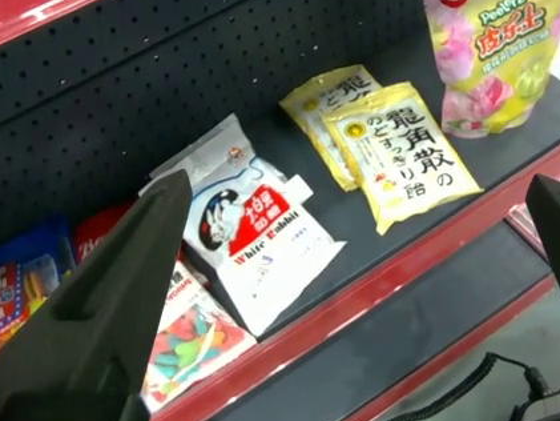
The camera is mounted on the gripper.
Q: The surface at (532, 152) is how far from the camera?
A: about 51.4 centimeters
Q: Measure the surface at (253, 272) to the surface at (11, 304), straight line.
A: about 27.7 centimeters
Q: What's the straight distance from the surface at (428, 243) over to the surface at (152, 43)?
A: about 38.4 centimeters
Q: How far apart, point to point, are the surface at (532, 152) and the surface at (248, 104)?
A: about 37.8 centimeters
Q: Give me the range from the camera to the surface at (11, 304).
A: about 52.9 centimeters
